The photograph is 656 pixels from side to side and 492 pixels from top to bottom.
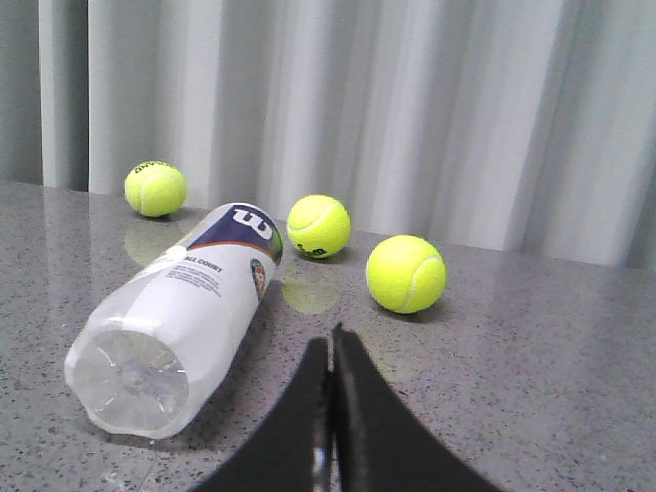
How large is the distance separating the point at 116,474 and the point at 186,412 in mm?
38

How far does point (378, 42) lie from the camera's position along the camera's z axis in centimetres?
61.7

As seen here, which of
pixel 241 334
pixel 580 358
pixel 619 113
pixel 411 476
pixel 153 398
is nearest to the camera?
pixel 411 476

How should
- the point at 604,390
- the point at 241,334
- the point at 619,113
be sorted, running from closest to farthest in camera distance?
1. the point at 241,334
2. the point at 604,390
3. the point at 619,113

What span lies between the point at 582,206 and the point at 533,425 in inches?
17.56

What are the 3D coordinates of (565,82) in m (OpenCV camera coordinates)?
(0.300, -0.189, 0.634)

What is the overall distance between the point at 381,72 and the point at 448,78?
8.3cm

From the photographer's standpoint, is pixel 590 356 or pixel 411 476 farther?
pixel 590 356

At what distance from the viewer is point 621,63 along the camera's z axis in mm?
609

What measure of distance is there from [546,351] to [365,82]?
38.7 centimetres

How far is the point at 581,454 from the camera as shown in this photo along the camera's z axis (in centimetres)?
28.0

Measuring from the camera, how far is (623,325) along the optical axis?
464 mm

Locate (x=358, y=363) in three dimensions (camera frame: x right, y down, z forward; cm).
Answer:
(0.6, 2.5, 9.7)

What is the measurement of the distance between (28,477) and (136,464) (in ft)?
0.146

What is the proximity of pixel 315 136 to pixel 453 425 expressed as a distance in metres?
0.428

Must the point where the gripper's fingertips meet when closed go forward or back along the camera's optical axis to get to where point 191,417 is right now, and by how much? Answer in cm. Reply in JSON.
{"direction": "forward", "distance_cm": 12.7}

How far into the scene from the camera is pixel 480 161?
0.653m

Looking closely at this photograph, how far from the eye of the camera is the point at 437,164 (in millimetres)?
665

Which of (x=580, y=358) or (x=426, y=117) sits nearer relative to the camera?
(x=580, y=358)

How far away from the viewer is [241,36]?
62.1cm

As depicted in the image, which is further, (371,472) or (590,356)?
(590,356)

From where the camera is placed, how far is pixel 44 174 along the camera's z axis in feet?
2.249

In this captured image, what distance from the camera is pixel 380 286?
1.354 feet

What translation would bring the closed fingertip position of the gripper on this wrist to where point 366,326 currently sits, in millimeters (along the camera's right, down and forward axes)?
(30, 41, 280)

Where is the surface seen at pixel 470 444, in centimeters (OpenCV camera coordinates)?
(7.9, 11.4, 27.6)

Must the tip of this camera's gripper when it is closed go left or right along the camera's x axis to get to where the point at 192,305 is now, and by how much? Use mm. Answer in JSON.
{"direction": "left", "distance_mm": 70}

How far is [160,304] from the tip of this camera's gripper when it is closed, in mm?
153
